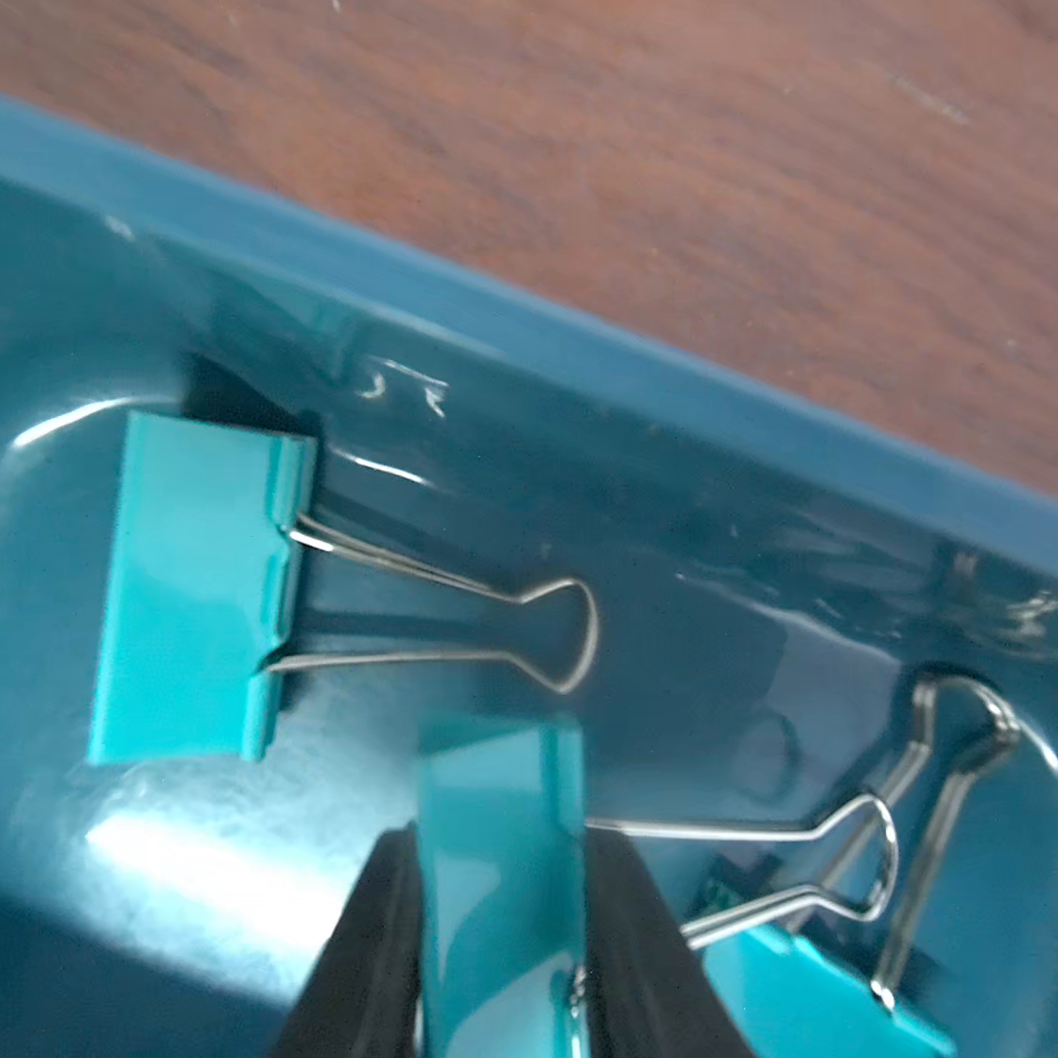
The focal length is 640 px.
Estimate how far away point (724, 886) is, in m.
0.123
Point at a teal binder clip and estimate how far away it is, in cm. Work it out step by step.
Pixel: (216, 530)
Opposite edges: (108, 587), (598, 643)
Apparent size = sqrt((598 - 108)^2 + (643 - 587)^2) = 493 px
Physical size ≈ 8.5 cm
Depth = focal length * physical size / apparent size = 640 * 8.5 / 493 = 11.0 cm
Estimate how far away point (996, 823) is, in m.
0.125
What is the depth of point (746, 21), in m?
0.122
